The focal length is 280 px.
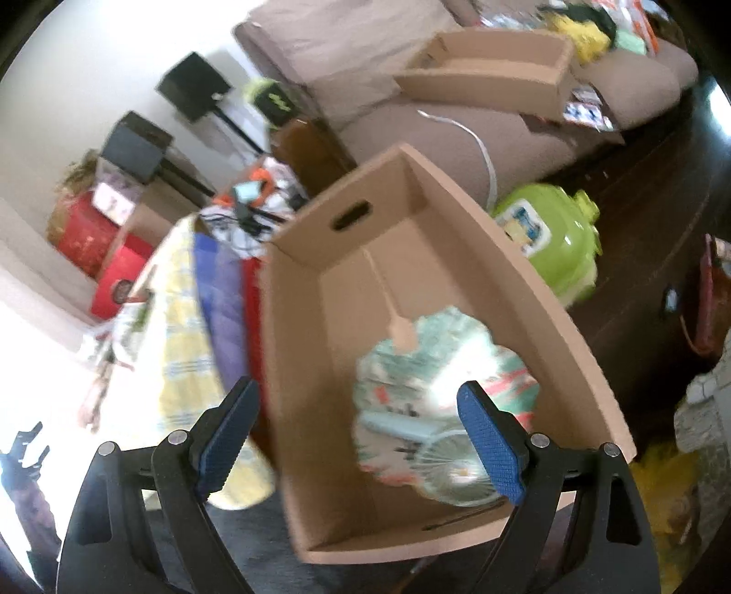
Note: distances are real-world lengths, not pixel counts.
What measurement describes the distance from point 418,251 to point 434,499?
30.1 centimetres

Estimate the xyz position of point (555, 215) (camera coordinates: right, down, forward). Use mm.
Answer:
(312, -138, 351)

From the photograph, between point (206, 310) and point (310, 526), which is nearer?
point (310, 526)

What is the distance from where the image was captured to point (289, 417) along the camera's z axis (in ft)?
0.778

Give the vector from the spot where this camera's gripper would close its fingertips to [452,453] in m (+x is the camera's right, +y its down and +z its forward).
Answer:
(0.071, 0.082, 0.059)

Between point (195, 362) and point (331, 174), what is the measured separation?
0.342 meters

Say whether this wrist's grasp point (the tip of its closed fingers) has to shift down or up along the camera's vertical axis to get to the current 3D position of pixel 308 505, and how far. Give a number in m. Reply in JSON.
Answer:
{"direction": "down", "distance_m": 0.130}

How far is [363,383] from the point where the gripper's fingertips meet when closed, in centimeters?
19.2

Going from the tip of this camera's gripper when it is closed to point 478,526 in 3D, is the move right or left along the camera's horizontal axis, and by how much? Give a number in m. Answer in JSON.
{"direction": "right", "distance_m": 0.069}

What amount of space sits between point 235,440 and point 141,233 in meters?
0.891

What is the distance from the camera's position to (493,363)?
0.246 m

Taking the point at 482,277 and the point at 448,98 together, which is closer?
the point at 482,277

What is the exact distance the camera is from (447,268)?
0.331 m

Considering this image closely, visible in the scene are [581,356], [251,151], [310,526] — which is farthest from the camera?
[251,151]

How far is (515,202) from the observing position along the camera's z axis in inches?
16.18

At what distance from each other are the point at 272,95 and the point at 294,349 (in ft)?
1.300

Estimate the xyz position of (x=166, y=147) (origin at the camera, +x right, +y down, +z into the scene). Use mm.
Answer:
(-611, -491, 631)

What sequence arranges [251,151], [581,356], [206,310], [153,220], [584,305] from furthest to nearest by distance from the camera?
1. [251,151]
2. [153,220]
3. [584,305]
4. [206,310]
5. [581,356]

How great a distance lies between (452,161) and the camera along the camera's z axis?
40.9 cm

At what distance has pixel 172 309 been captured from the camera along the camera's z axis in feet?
0.809

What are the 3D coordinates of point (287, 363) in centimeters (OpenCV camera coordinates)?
(-7.5, 6.3, 28.0)

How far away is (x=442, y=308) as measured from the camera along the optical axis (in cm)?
31.1

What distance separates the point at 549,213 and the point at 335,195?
0.337m

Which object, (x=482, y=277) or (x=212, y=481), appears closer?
(x=212, y=481)

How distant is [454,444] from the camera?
187mm

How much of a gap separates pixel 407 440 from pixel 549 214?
0.394 m

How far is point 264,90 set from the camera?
1.109ft
